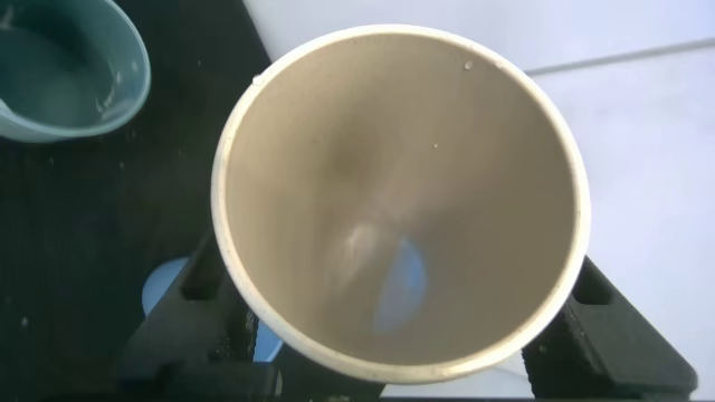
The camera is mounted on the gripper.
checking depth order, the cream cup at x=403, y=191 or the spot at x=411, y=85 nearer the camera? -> spot at x=411, y=85
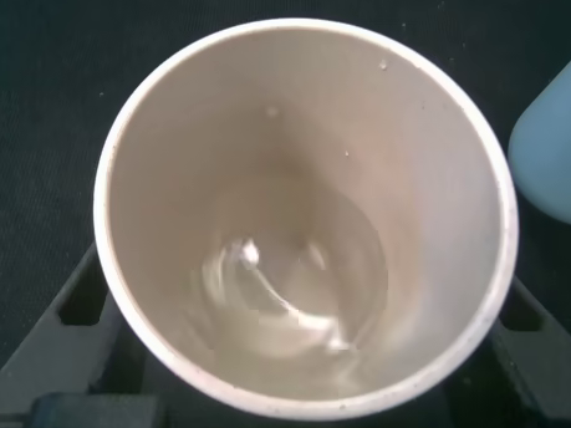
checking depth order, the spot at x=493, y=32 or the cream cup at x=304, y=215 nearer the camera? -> cream cup at x=304, y=215
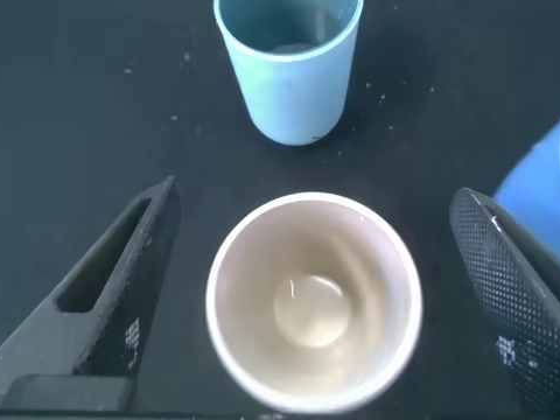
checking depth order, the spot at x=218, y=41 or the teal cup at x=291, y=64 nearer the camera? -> teal cup at x=291, y=64
